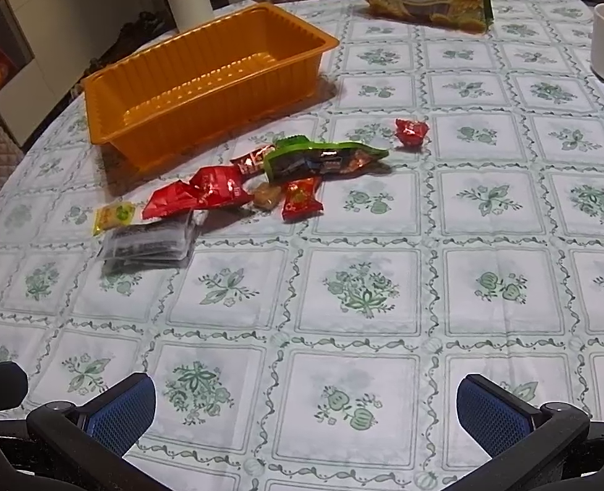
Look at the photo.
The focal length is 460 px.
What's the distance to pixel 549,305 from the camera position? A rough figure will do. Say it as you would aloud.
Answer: two hundred eighty-one millimetres
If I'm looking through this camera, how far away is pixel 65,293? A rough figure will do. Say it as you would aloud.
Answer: three hundred seventy-six millimetres
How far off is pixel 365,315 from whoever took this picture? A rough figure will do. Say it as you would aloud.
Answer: three hundred eight millimetres
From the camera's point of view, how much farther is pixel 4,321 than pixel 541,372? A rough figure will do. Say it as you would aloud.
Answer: one hundred eighteen millimetres
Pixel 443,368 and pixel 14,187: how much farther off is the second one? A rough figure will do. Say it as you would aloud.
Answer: two hundred fifty-two millimetres
